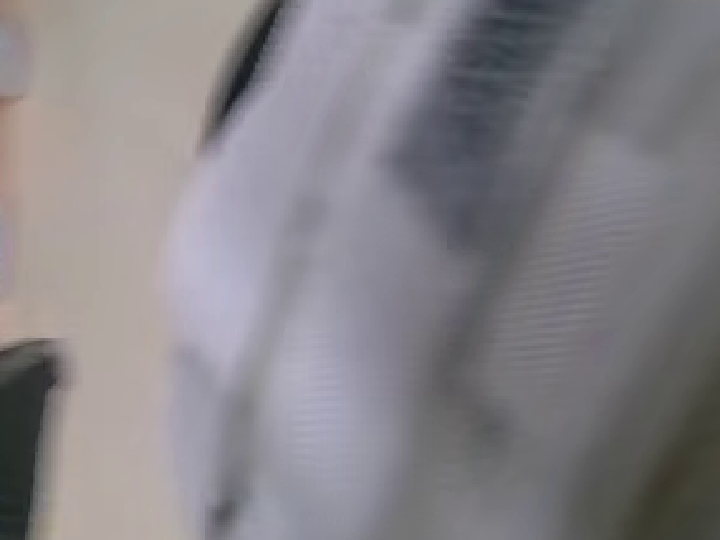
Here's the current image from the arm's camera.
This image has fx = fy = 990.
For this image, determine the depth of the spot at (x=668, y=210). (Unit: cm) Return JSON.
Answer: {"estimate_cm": 8}
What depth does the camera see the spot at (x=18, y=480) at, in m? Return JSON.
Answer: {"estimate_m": 0.09}
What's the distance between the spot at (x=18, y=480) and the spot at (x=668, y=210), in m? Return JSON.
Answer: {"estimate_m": 0.06}
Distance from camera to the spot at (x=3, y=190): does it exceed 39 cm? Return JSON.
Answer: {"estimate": false}
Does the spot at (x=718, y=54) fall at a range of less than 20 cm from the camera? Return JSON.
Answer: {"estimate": true}
